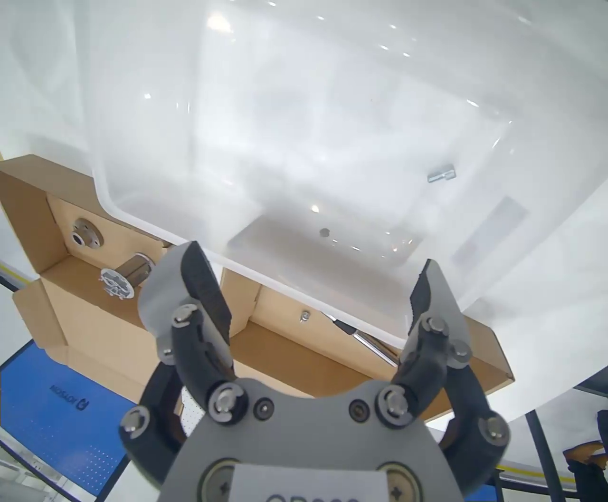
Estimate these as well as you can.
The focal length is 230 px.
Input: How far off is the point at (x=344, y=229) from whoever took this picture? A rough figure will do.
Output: 25cm
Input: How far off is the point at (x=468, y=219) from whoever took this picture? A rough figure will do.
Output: 21cm
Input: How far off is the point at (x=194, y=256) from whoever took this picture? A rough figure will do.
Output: 11cm
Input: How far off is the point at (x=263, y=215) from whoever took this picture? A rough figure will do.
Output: 26cm
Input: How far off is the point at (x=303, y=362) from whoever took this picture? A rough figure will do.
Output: 35cm
